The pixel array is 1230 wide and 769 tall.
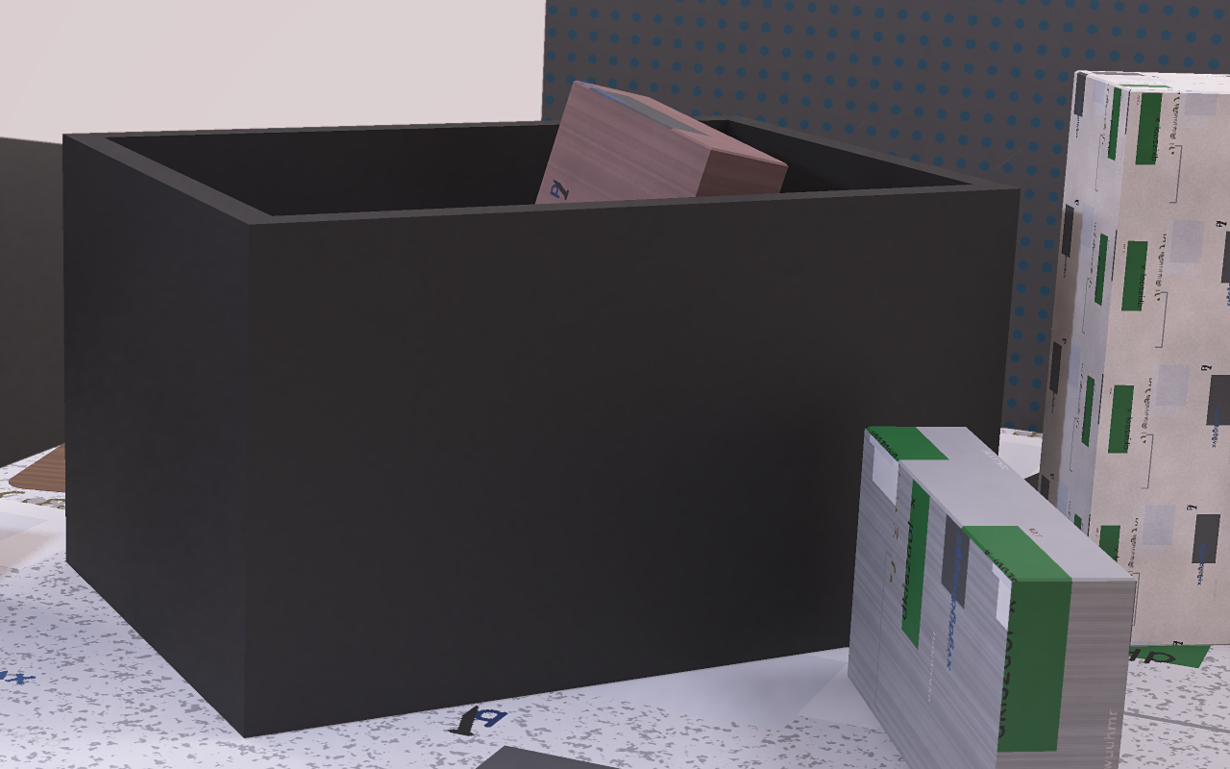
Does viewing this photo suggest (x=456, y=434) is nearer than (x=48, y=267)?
Yes

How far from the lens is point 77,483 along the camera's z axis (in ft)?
3.12

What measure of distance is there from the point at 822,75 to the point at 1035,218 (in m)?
0.16

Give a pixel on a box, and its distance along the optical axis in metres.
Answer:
(982,612), 0.727 metres

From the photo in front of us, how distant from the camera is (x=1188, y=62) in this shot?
4.804 ft

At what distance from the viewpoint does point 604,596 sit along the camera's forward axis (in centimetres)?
85.9

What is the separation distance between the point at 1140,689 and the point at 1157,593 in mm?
54

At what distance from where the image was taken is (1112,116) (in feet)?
2.94

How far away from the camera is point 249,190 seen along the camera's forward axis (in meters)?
0.96

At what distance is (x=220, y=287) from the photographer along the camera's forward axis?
31.12 inches

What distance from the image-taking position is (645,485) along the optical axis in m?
0.86

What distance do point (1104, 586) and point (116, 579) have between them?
0.39 metres

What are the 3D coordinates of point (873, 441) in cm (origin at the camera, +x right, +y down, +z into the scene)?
(9.0, 2.0, 85.1)

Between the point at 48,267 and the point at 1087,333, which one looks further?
the point at 48,267

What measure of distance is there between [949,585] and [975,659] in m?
0.03

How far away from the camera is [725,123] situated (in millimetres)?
1059

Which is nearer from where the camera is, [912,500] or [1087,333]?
[912,500]

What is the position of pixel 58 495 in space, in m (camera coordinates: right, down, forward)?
(-0.240, 0.048, 1.061)
